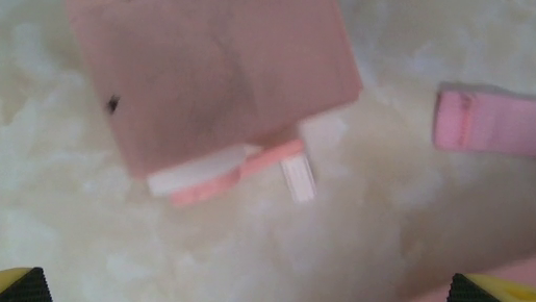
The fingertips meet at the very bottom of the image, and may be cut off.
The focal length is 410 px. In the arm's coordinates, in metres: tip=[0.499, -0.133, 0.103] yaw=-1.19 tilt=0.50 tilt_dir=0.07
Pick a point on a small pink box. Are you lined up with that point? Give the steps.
Small pink box: at (213, 41)
Going straight down, the gripper lands at: (216, 227)
Error right in the picture ≈ -0.007 m
Error up in the picture ≈ 0.064 m
Picture right, in the arm's axes = (cos(yaw), sin(yaw)) = (cos(-1.19), sin(-1.19)) = (0.372, -0.928)
Picture up, in the arm's axes = (-sin(yaw), cos(yaw)) = (0.928, 0.372)
Move = error right × picture right + error up × picture up = -0.007 × (0.372, -0.928) + 0.064 × (0.928, 0.372) = (0.057, 0.030) m
New position = tip + move = (0.499, -0.133) + (0.057, 0.030) = (0.556, -0.103) m
Distance to move = √(0.057² + 0.030²) = 0.064 m
Lined up (within 0.02 m)? 0.064 ≥ 0.02, so no
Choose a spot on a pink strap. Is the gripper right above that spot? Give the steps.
Pink strap: at (473, 121)
Going straight down, the gripper lands at: (216, 227)
Error right in the picture ≈ 0.116 m
Error up in the picture ≈ 0.046 m
Picture right, in the arm's axes = (cos(yaw), sin(yaw)) = (cos(-1.19), sin(-1.19)) = (0.372, -0.928)
Picture up, in the arm's axes = (-sin(yaw), cos(yaw)) = (0.928, 0.372)
Move = error right × picture right + error up × picture up = 0.116 × (0.372, -0.928) + 0.046 × (0.928, 0.372) = (0.086, -0.091) m
New position = tip + move = (0.499, -0.133) + (0.086, -0.091) = (0.585, -0.224) m
Distance to move = √(0.086² + (-0.091)²) = 0.125 m
Lined up (within 0.02 m)? 0.125 ≥ 0.02, so no
